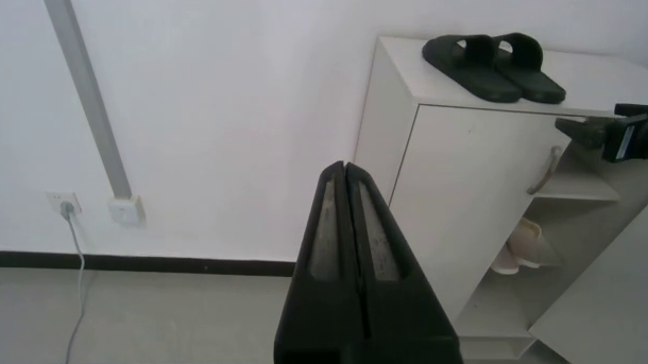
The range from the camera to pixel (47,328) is 69 cm.
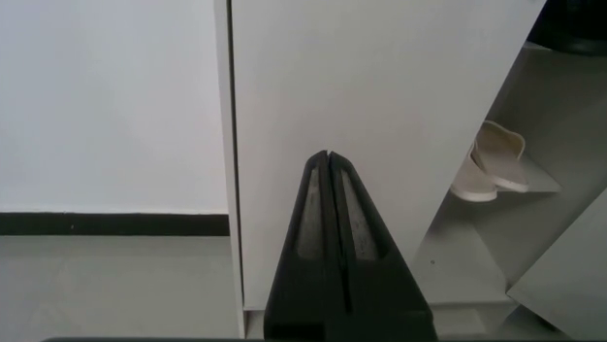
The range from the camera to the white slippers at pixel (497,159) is 37 cm.
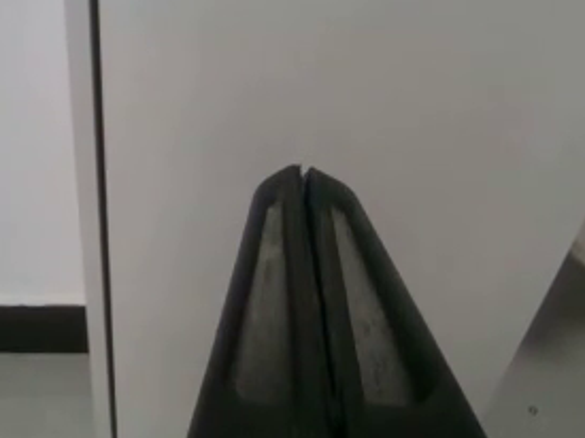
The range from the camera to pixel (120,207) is 22 cm.
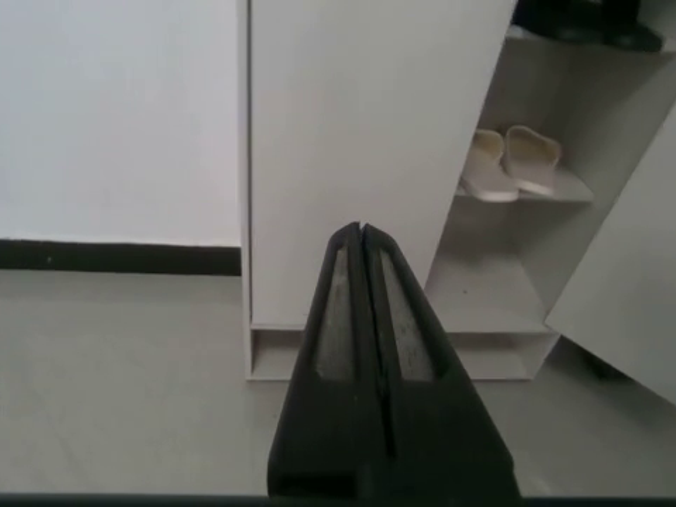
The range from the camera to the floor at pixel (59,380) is 55 cm.
